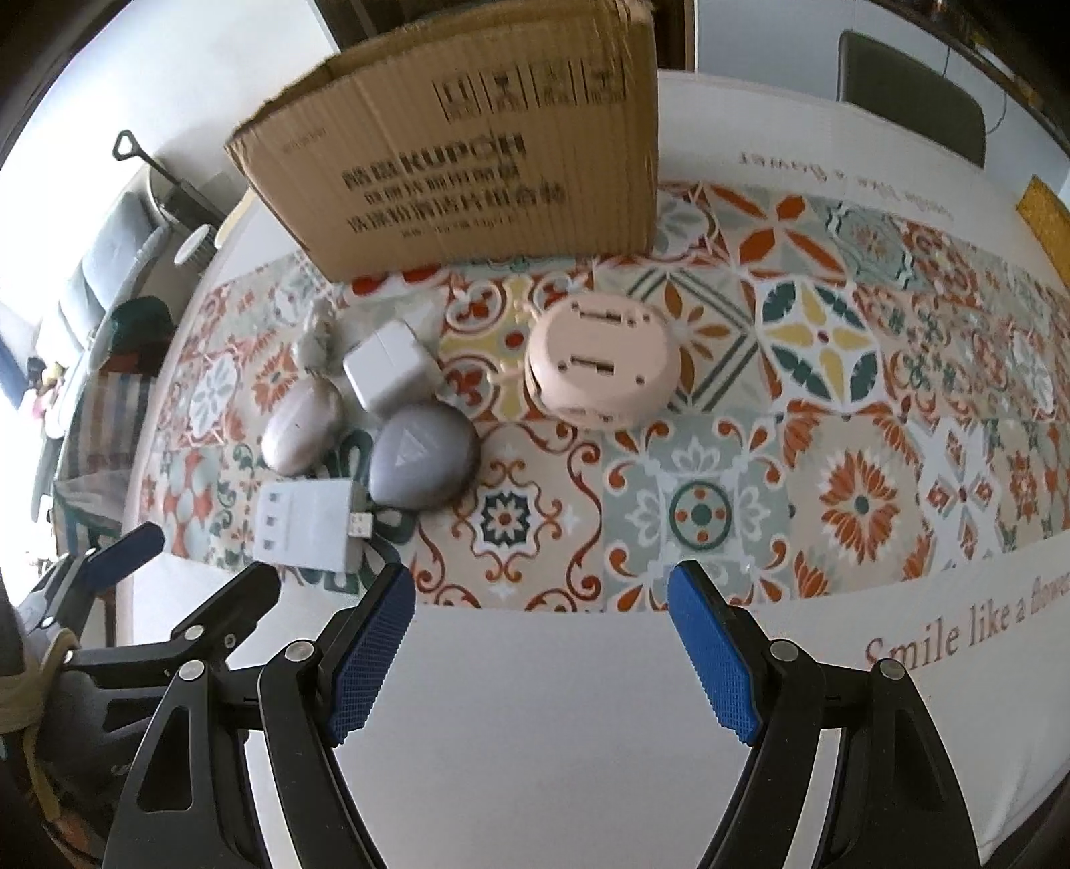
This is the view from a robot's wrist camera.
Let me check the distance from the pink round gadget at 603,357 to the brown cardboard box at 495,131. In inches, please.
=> That's roughly 4.7 in.
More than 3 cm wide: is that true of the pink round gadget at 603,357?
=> yes
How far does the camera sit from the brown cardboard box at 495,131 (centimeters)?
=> Close to 14.4 cm.
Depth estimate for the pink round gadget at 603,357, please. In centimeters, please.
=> It's about 17.1 cm away.
